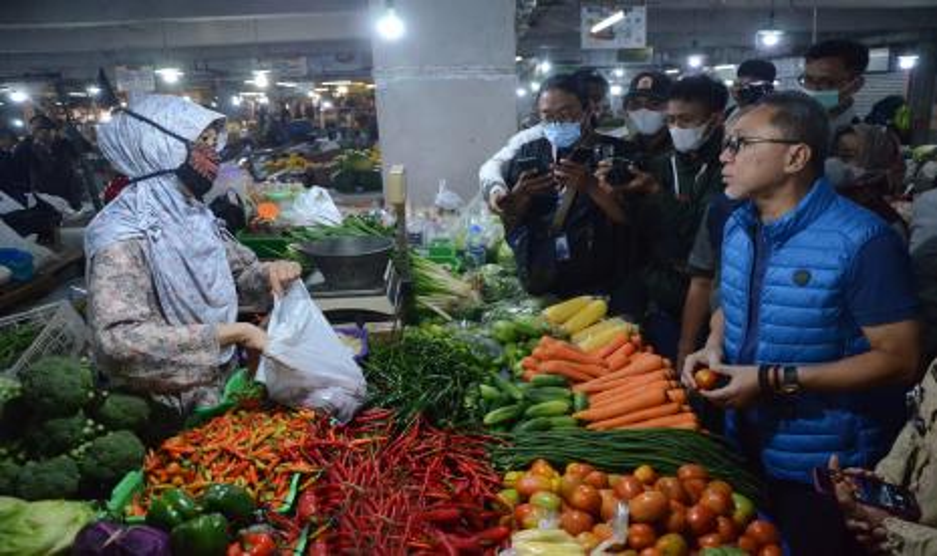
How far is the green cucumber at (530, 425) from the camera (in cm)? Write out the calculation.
Endpoints: (513, 428), (551, 423)
Physical size ~ 18.0 cm
Size in pixels = sqrt((551 - 513)**2 + (428 - 423)**2) = 38 px
Focal length ~ 660 px
Depth = focal length * physical size / size in pixels = 660 * 18.0 / 38 = 312.6 cm
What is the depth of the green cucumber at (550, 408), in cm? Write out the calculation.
Endpoints: (525, 410), (571, 406)
Physical size ~ 22.4 cm
Size in pixels = sqrt((571 - 525)**2 + (410 - 406)**2) = 46 px
Depth = focal length * physical size / size in pixels = 660 * 22.4 / 46 = 321.4 cm
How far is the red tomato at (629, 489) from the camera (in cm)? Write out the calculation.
Endpoints: (612, 488), (643, 488)
Physical size ~ 11.6 cm
Size in pixels = 643 - 612 = 31 px
Depth = focal length * physical size / size in pixels = 660 * 11.6 / 31 = 247.0 cm
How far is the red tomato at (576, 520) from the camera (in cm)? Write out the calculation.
Endpoints: (559, 522), (593, 522)
Physical size ~ 12.4 cm
Size in pixels = 593 - 559 = 34 px
Depth = focal length * physical size / size in pixels = 660 * 12.4 / 34 = 240.7 cm
